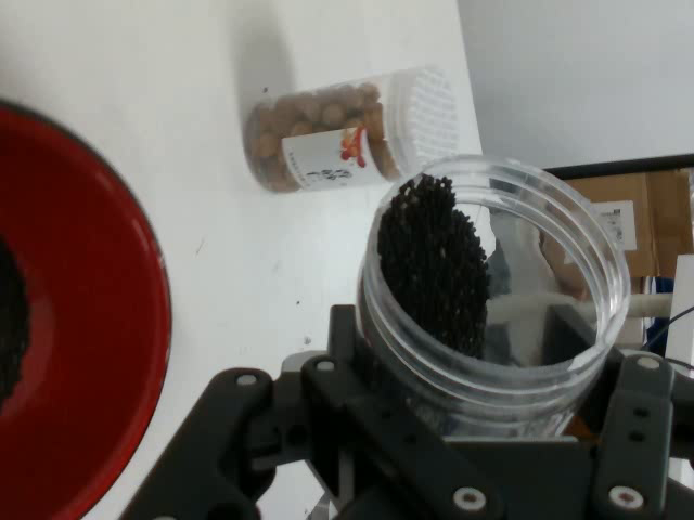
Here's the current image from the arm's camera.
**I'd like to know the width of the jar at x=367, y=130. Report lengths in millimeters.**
60mm

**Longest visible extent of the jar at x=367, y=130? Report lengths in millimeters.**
131mm

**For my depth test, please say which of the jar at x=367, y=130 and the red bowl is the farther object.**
The jar

